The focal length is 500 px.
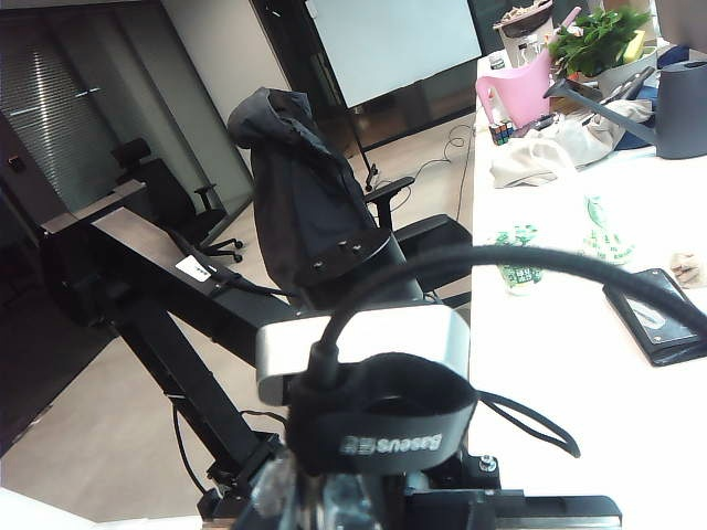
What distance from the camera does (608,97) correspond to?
1.315m

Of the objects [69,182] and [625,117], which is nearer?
[625,117]

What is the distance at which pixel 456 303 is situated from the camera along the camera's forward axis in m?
2.125

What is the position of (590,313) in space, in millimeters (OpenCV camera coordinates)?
(333, 72, 729)

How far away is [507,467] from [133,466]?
7.254 feet

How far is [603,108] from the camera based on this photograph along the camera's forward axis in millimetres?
1090

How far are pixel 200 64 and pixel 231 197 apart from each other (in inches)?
54.39

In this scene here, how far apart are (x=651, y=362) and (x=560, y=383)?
4.17 inches

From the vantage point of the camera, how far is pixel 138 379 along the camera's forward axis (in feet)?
10.098

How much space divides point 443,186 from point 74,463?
9.425 feet

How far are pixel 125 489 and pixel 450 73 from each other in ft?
13.862

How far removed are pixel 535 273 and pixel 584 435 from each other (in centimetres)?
31.3

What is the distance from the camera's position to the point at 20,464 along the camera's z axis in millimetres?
2736

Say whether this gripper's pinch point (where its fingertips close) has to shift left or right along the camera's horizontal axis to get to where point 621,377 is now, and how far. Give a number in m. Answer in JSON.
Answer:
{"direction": "right", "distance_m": 0.322}

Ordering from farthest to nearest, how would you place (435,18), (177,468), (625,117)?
(435,18), (177,468), (625,117)

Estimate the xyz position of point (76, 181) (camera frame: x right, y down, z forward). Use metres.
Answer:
(-2.129, -0.615, 3.797)

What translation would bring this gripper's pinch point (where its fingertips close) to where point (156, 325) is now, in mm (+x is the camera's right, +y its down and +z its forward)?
(-172, 18, 352)

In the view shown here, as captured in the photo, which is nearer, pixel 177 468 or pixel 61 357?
pixel 177 468

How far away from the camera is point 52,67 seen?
382.4 centimetres

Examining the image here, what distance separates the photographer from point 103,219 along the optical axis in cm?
37.6

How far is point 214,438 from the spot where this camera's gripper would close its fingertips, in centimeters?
43.4

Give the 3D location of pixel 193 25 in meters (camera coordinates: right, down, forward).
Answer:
(-1.651, -2.362, 5.021)

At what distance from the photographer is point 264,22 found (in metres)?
4.844

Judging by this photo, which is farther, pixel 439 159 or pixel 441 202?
pixel 439 159

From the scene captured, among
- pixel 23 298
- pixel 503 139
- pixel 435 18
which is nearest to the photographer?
pixel 503 139

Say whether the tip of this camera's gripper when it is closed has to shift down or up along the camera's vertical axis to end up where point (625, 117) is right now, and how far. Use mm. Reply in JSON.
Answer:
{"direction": "up", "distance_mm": 348}

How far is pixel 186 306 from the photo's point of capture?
0.364 metres
